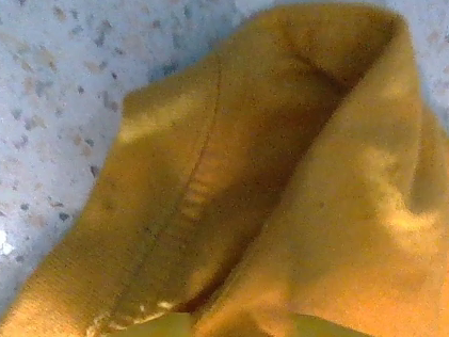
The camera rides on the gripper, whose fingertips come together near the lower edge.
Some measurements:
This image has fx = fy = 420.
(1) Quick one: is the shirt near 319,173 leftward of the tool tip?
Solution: No
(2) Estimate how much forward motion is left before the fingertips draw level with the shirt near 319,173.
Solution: 2.1 cm
